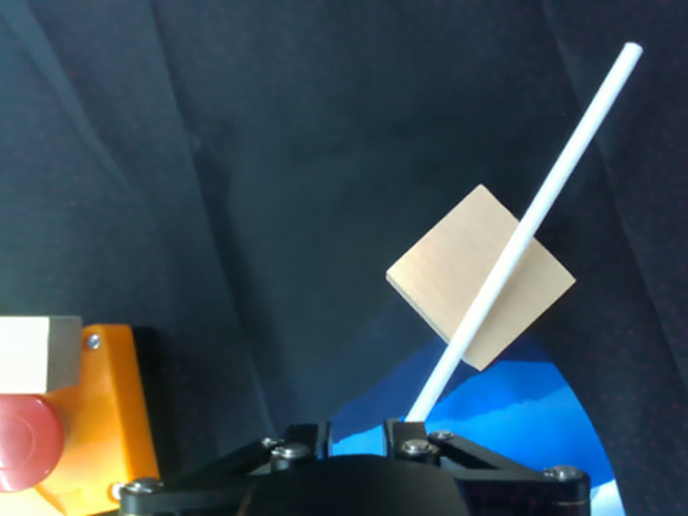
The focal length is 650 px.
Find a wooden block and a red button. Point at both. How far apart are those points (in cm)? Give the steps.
Wooden block: pixel (26, 349), depth ≈ 25.0 cm
Red button: pixel (13, 427), depth ≈ 25.3 cm
Difference across the image ≈ 3.2 cm
Depth difference = 25.3 - 25.0 = 0.3 cm
Straight-line distance = sqrt(difference across the image^2 + depth difference^2) = sqrt(3.2^2 + 0.3^2) = 3.2 cm
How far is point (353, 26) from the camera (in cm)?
35.9
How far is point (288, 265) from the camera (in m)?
0.34
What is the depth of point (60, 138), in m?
0.35
